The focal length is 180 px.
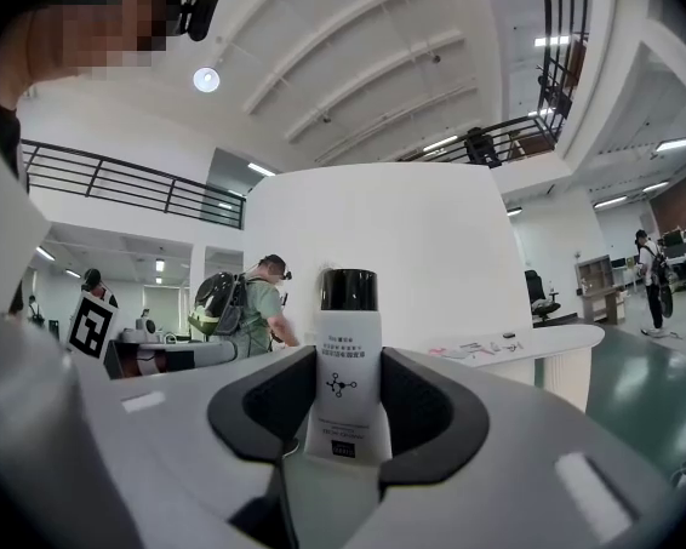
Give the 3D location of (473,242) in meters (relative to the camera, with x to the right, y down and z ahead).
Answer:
(0.996, -0.233, 1.203)

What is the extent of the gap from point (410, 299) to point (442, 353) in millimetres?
574

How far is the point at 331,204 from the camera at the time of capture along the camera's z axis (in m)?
2.125

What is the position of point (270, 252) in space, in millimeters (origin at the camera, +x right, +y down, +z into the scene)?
(-1175, -347, 2877)

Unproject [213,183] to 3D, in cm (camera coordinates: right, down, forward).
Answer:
(-319.6, -217.8, 370.1)

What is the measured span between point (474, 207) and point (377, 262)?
964 millimetres

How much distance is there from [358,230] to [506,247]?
134.1 centimetres

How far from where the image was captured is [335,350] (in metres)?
0.091

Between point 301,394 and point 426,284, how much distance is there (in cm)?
150.5

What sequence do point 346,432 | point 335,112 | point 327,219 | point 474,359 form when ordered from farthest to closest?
1. point 335,112
2. point 327,219
3. point 474,359
4. point 346,432

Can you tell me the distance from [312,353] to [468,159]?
428.6 cm

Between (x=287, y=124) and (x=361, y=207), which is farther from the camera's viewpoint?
(x=287, y=124)

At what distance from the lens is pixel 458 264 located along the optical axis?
126.5 centimetres

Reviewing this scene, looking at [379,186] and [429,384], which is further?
[379,186]

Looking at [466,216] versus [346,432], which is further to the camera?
[466,216]

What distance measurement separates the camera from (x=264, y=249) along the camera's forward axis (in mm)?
3013

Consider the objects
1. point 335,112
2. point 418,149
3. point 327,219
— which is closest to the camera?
point 327,219

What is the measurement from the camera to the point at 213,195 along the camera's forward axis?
3471 millimetres

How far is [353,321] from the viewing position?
92mm

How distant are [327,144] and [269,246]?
470.8cm

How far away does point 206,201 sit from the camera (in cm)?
331.1

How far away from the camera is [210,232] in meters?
3.186

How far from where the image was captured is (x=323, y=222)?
2.190 meters
